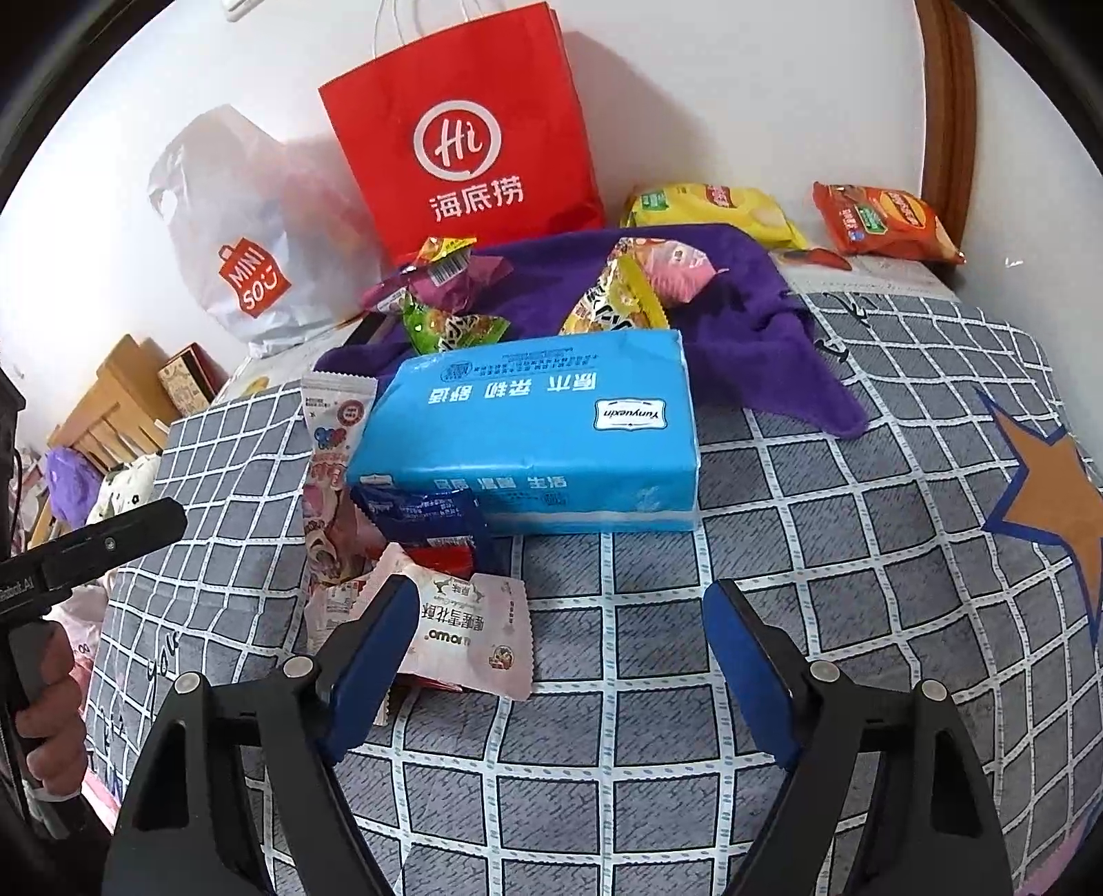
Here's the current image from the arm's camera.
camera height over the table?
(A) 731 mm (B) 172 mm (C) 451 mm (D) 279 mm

B

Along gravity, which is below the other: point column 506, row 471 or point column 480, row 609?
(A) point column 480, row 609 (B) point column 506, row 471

A

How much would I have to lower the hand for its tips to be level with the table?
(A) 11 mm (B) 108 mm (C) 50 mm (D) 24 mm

C

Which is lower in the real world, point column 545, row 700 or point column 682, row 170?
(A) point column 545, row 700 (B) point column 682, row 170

A

